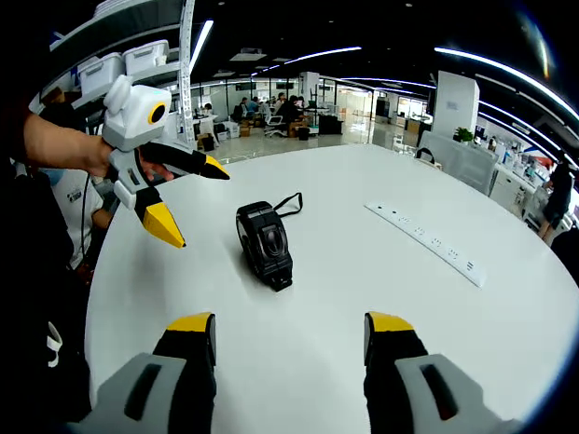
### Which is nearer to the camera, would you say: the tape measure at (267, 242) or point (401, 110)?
The tape measure at (267, 242) is closest.

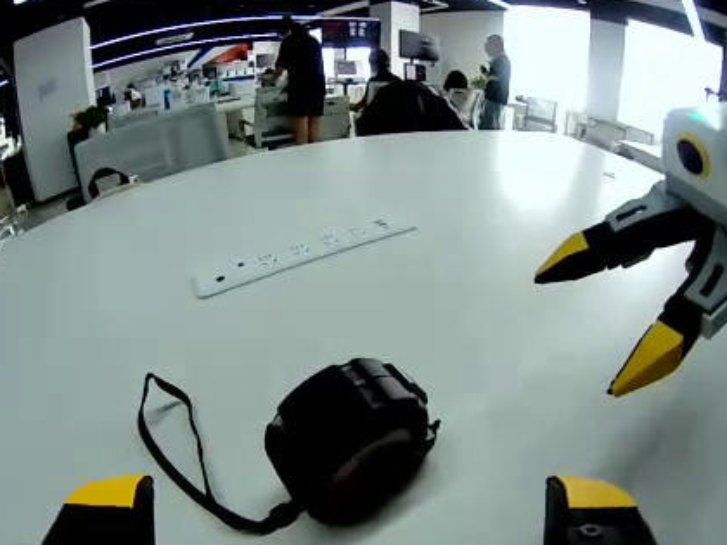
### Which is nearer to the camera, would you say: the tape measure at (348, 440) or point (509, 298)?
The tape measure at (348, 440) is closest.

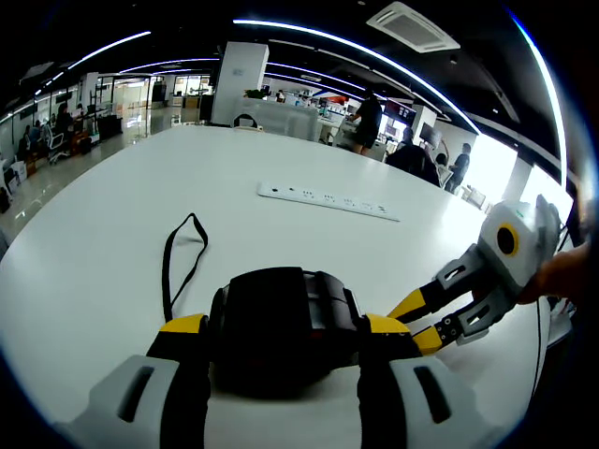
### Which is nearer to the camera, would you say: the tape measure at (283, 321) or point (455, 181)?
The tape measure at (283, 321) is closest.

